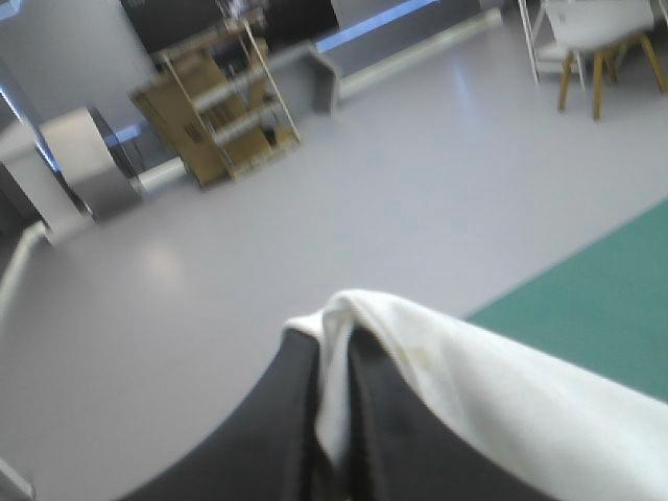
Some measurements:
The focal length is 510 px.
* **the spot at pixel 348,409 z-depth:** 3.9 inches
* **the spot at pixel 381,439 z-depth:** 2.8 inches
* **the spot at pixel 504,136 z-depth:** 120.0 inches
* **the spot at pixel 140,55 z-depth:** 171.4 inches
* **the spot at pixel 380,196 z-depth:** 116.3 inches
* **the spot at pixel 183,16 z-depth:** 167.7 inches
